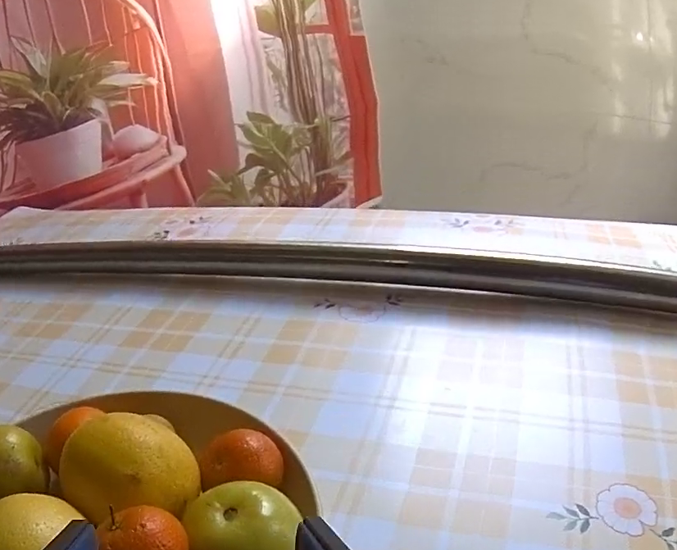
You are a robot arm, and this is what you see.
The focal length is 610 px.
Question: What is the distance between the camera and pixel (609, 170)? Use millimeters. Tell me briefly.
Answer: The range from the camera to pixel (609, 170) is 1405 millimeters.

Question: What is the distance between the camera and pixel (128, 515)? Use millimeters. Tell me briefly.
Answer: The range from the camera to pixel (128, 515) is 186 millimeters.

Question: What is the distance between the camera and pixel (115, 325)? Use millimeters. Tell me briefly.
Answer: The range from the camera to pixel (115, 325) is 421 millimeters.

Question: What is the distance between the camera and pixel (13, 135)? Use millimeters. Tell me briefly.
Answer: The range from the camera to pixel (13, 135) is 794 millimeters.

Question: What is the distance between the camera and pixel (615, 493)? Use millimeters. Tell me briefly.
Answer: The range from the camera to pixel (615, 493) is 251 millimeters.

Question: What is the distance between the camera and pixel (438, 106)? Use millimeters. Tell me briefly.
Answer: The range from the camera to pixel (438, 106) is 1430 millimeters.

